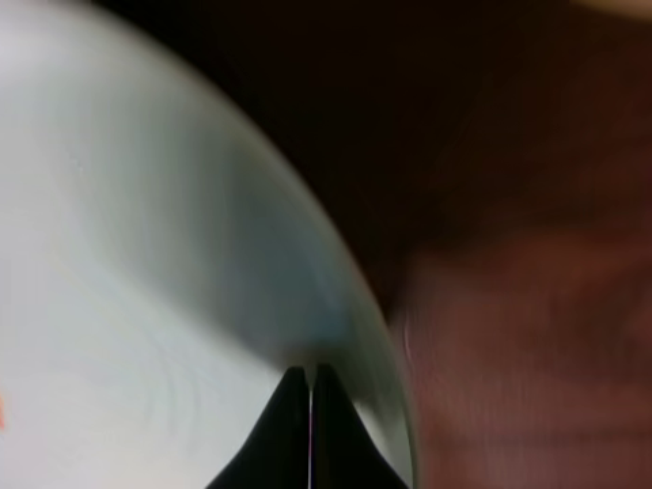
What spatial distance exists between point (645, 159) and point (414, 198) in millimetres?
55

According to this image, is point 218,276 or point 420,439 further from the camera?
point 420,439

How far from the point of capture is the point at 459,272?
0.121m

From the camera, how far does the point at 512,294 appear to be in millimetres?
121

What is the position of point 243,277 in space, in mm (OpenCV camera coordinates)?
(-21, 9, 113)

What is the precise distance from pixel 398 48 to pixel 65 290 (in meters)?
0.109

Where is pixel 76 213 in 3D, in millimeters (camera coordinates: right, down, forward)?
(-66, -8, 112)

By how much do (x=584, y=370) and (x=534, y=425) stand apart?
0.022 m

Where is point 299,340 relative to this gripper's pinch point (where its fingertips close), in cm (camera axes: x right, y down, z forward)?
(-0.2, -0.9, 2.1)

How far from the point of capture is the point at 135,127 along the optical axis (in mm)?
105

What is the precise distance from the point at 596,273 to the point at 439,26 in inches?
2.94

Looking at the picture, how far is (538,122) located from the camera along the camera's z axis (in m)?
0.108

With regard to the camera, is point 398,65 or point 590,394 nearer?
point 398,65

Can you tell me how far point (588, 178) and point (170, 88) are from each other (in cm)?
10.4

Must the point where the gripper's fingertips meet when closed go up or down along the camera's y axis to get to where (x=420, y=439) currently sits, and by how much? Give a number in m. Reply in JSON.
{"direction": "down", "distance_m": 0.026}

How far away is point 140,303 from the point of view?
0.117 metres

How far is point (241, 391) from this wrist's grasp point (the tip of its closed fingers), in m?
0.032

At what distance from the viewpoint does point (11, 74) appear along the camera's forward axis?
4.13 inches

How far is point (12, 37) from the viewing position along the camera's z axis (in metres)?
0.103

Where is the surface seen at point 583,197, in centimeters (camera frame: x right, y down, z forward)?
(6.4, -1.2, 11.2)

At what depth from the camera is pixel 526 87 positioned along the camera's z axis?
106 millimetres

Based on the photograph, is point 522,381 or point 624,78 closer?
point 624,78

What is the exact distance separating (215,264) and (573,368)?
103 mm

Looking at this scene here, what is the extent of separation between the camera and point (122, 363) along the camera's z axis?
123mm

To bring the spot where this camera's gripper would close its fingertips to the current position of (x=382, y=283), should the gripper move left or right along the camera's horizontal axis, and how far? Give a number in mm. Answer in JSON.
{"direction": "right", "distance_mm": 20}
